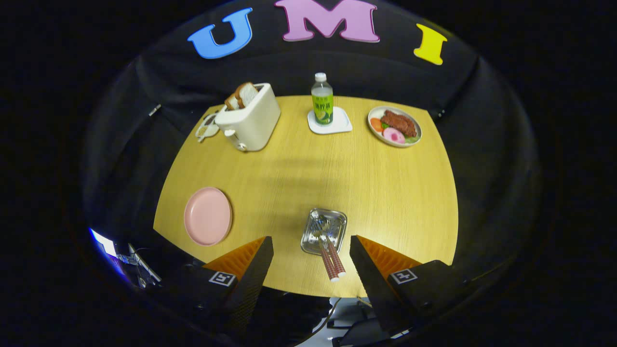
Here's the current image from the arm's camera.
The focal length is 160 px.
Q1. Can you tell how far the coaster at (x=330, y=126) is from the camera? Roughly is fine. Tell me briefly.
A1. 487 mm or so.

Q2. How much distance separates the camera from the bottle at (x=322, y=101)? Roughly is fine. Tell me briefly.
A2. 382 mm.

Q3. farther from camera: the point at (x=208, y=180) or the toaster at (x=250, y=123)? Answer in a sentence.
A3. I think the point at (x=208, y=180).

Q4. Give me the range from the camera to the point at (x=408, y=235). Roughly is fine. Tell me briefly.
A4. Approximately 318 mm.

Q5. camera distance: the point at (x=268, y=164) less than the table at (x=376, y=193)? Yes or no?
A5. No

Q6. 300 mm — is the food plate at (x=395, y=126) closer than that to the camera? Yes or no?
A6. No

